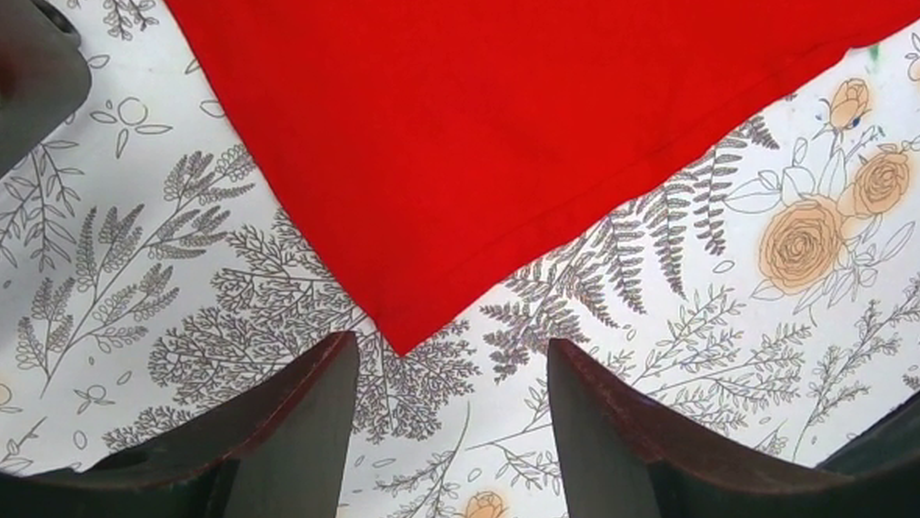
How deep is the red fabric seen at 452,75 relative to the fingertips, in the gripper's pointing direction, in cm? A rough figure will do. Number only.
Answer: 9
